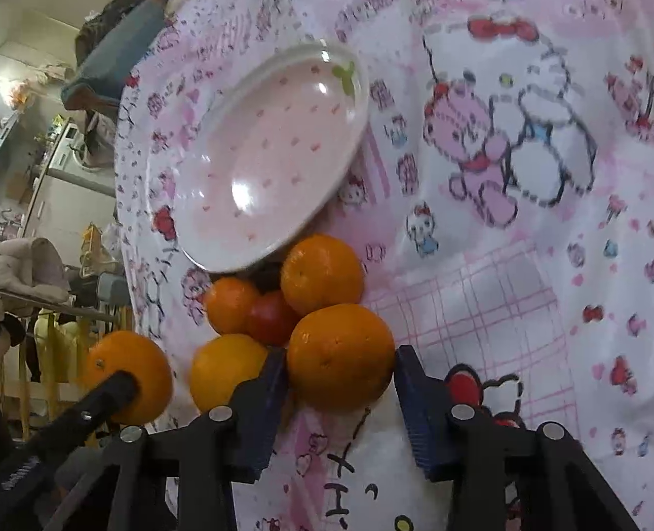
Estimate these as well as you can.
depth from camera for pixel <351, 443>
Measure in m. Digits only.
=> 0.137
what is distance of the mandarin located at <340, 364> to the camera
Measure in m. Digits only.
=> 0.100
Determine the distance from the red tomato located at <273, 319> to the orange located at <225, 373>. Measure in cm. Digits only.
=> 3.9
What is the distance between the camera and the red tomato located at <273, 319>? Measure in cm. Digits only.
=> 16.4
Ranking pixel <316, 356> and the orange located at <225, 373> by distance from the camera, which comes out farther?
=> orange located at <225, 373>
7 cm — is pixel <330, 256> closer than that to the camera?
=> no
